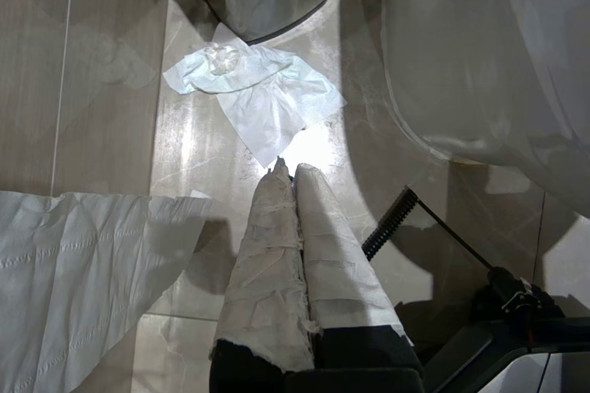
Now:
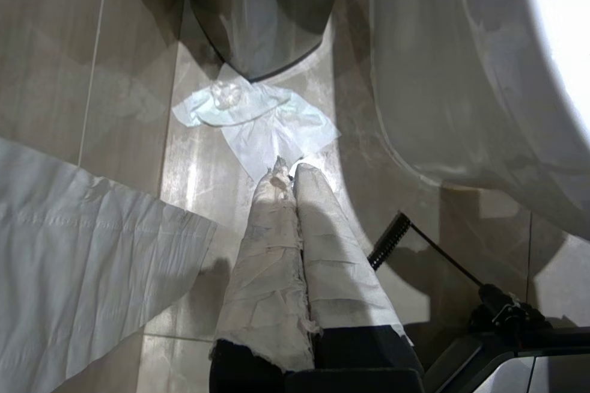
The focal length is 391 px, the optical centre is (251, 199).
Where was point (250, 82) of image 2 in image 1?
[249, 44]
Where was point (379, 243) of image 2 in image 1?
[383, 220]
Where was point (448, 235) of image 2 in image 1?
[456, 211]
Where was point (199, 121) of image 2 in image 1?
[192, 88]
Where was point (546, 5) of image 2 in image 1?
out of view
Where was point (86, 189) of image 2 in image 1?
[40, 216]
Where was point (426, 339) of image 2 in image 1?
[428, 317]
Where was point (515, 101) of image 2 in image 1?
[566, 86]
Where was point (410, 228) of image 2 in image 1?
[417, 205]
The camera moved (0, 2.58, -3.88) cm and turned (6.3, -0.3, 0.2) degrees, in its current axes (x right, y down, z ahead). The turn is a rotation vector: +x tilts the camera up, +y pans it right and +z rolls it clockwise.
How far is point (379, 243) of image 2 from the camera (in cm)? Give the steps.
Match in image 1: (383, 220)
Lens distortion: small
Without the rotation = (383, 220) rotated by (-6.3, 0.3, -0.2) degrees = (387, 263)
Shift in y = 263 - 243 = 20 px
Pixels from centre = 263 - 199 = 64 px
Depth = (focal length * move down - pixels from centre * move ahead) / shift = (391 * 2.58 - 64 * (-3.88)) / 20 = (1008.78 - (-248.32)) / 20 = 1257.1 / 20 = 62.9 cm
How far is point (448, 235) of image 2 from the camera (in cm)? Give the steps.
Match in image 1: (456, 211)
Lens distortion: small
Without the rotation = (456, 211) rotated by (-6.3, 0.3, -0.2) degrees = (461, 254)
Shift in y = 254 - 235 = 19 px
Pixels from centre = 254 - 199 = 55 px
Depth = (focal length * move down - pixels from centre * move ahead) / shift = (391 * 2.58 - 55 * (-3.88)) / 19 = (1008.78 - (-213.4)) / 19 = 1222.18 / 19 = 64.3 cm
